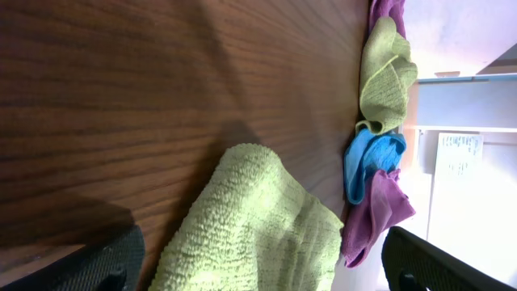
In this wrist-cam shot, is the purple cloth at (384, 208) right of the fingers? yes
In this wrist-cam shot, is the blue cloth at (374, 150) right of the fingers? yes
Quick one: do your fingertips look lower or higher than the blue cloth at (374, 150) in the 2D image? In the 2D image, the fingertips appear lower than the blue cloth at (374, 150).
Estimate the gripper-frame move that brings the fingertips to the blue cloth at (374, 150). Measured from the fingertips in the end effector's frame, the blue cloth at (374, 150) lies 7.3 inches right, 4.8 inches down and 12.1 inches forward.
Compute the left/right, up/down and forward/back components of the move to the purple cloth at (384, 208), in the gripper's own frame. You'd move 8.1 inches right, 8.3 inches down and 10.7 inches forward.
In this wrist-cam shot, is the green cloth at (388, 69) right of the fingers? yes
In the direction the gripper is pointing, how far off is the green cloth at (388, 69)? Roughly 13.1 inches ahead of the tips.
